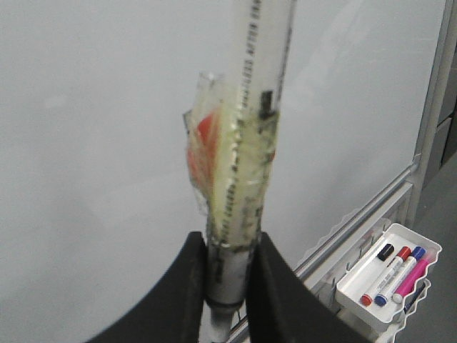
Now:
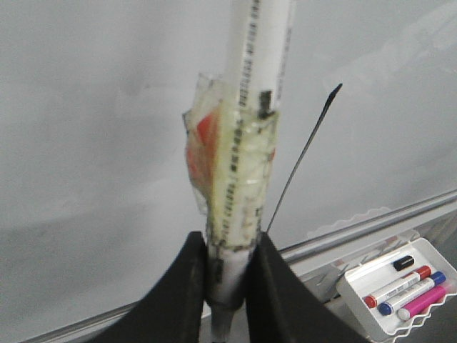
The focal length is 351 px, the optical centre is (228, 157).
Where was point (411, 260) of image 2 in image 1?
[391, 247]
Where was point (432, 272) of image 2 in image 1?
[411, 250]
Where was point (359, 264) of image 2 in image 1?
[346, 272]
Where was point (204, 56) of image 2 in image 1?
[125, 247]
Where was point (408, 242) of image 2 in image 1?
[383, 232]
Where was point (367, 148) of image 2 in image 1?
[280, 212]
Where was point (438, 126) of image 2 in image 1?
[330, 165]
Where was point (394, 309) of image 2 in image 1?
[387, 297]
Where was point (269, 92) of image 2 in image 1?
moved
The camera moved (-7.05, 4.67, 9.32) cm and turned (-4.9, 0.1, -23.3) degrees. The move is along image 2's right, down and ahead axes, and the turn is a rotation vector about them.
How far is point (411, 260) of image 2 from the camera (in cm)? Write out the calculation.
Same point in image 1: (391, 247)
Lens distortion: small
With the camera's turn undone = (391, 247) rotated by (4.9, -0.1, 23.3) degrees = (345, 271)
Shift in x = 345 - 411 = -66 px
Pixels from centre = 345 - 228 = 117 px
Depth = (focal length * move right - pixels from centre * move ahead) / shift = (351 * (-7.05) - 117 * 9.32) / (-66) = (-2474.55 - 1090.44) / (-66) = -3564.99 / (-66) = 54.0 cm
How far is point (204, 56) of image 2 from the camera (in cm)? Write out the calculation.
Same point in image 1: (125, 247)
Lens distortion: small
With the camera's turn undone = (125, 247) rotated by (4.9, -0.1, 23.3) degrees = (105, 169)
Shift in y = 169 - 56 = 113 px
Pixels from centre = 169 - 157 = 12 px
Depth = (focal length * move down - pixels from centre * move ahead) / shift = (351 * 4.67 - 12 * 9.32) / 113 = (1639.17 - 111.84) / 113 = 1527.33 / 113 = 13.5 cm
